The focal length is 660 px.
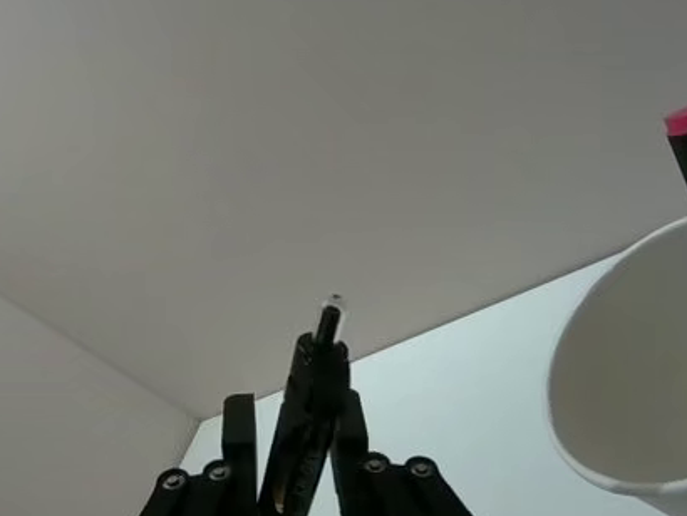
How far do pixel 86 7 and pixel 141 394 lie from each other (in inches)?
24.00

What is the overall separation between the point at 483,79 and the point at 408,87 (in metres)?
0.043

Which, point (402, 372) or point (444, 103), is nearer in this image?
point (444, 103)

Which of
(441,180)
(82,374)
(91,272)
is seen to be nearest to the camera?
(441,180)

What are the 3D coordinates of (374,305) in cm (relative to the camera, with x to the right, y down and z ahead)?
(2.5, 4.0, 57.0)

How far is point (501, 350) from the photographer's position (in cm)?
47.5

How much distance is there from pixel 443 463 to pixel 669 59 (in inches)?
11.01

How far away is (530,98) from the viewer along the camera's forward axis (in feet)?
1.178

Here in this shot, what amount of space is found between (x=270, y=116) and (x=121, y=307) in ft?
1.334

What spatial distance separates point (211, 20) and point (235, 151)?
10.9 cm

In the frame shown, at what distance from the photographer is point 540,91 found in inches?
13.95

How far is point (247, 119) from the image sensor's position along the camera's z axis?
44.0 centimetres

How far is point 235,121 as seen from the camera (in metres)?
0.444

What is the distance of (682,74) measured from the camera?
32.3cm

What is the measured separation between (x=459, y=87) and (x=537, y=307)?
0.176 meters

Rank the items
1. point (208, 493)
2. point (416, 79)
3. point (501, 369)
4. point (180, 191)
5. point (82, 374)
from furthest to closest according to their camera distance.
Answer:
point (82, 374) > point (180, 191) > point (501, 369) > point (416, 79) > point (208, 493)

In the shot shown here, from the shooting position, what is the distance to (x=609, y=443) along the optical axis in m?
0.218

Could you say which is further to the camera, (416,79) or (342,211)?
(342,211)

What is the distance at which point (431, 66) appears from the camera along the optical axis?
0.362 meters

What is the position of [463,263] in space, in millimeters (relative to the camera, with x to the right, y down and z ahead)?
(85, 4, 488)

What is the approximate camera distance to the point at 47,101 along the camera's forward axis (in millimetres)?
491

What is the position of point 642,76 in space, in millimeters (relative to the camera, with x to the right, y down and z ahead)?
(144, -89, 329)

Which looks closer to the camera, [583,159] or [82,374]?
[583,159]
